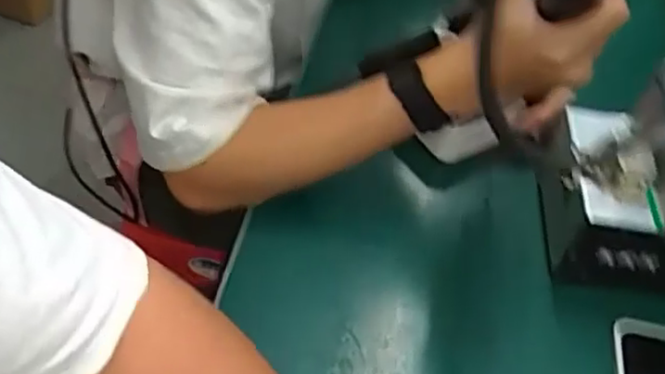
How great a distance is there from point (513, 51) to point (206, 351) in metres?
0.270

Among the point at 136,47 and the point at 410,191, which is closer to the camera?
the point at 136,47

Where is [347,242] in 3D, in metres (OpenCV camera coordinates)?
(0.015, 0.057, 0.685)

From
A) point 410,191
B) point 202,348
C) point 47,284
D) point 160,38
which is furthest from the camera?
point 410,191

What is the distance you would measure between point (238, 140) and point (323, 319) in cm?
25.0

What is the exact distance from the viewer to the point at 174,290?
0.375 m

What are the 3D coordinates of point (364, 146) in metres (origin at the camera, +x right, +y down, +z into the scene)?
(0.025, -0.032, 0.524)

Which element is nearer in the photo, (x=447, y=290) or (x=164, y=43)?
(x=164, y=43)

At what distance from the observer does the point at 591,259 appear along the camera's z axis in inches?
20.86

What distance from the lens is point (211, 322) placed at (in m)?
0.371

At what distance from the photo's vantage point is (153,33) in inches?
19.89

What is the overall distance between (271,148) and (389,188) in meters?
0.158

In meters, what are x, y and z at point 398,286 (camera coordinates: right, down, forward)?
(0.067, 0.101, 0.687)

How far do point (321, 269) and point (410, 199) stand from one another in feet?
0.402

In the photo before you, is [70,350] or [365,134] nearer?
[70,350]

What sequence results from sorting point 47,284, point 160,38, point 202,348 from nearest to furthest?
point 47,284, point 202,348, point 160,38

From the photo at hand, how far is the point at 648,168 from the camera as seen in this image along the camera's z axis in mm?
514

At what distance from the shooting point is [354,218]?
673 millimetres

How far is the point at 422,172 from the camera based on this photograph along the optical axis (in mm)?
635

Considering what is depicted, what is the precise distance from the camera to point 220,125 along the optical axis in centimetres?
52.9

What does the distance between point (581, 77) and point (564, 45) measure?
0.038 metres

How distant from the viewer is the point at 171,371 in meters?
0.346

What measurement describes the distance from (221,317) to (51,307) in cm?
10.0
